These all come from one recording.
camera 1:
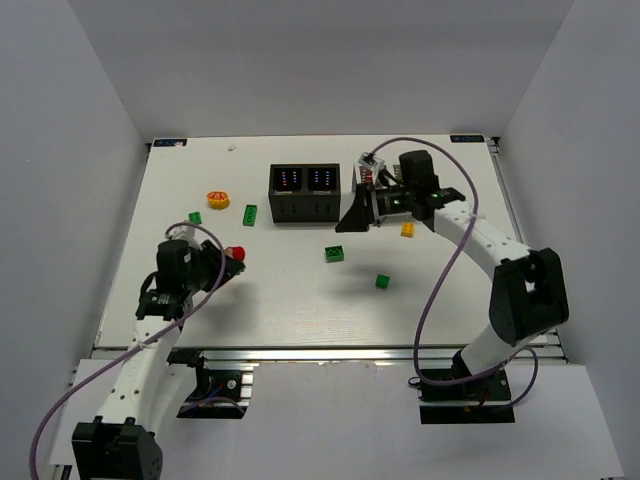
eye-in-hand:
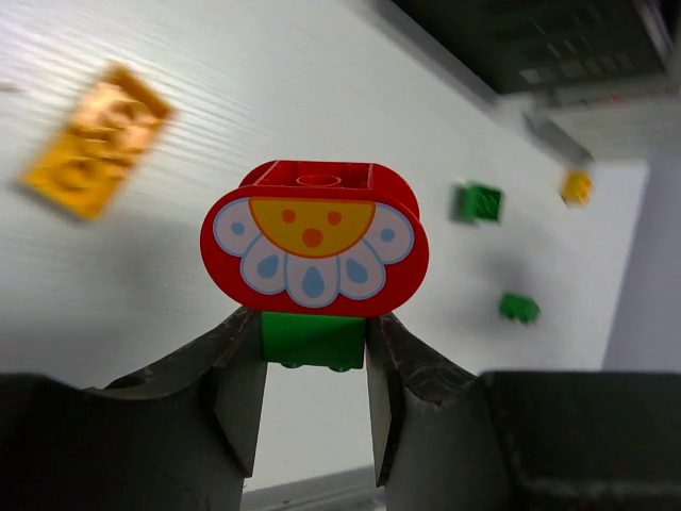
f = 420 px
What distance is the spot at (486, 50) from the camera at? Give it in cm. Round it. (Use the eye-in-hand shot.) 33
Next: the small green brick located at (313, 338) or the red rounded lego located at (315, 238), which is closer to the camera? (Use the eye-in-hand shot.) red rounded lego
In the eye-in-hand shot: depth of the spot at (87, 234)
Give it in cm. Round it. 20
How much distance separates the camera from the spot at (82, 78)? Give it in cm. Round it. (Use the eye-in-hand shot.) 19
